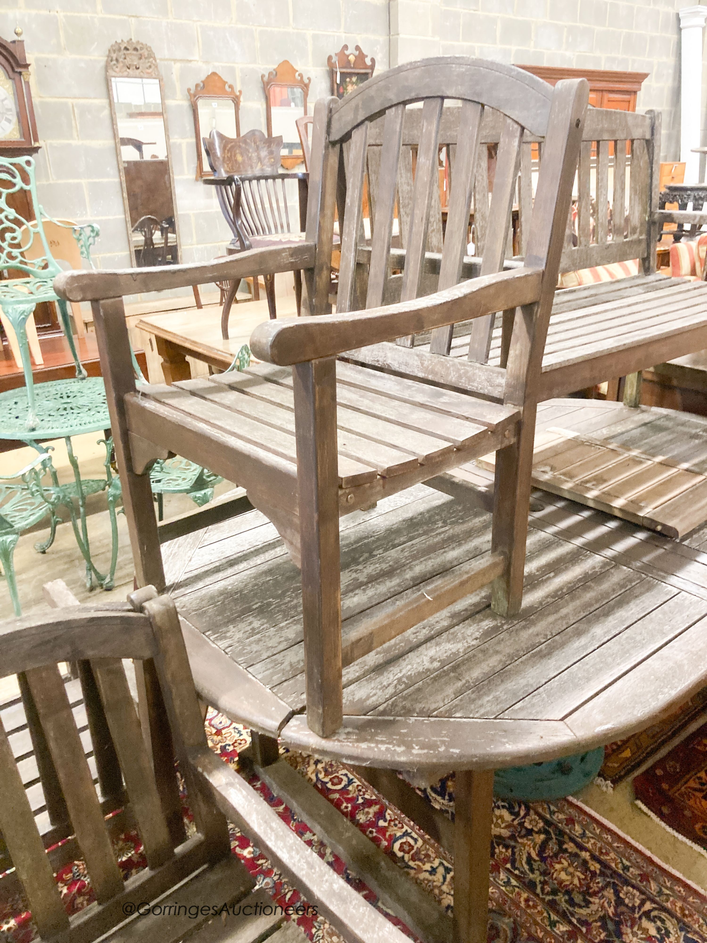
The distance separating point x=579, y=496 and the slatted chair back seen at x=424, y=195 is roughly 84cm.
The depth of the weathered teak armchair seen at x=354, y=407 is 188cm.
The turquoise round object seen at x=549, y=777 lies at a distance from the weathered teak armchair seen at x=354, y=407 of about 98cm.
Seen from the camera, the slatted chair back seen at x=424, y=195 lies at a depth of 196cm.
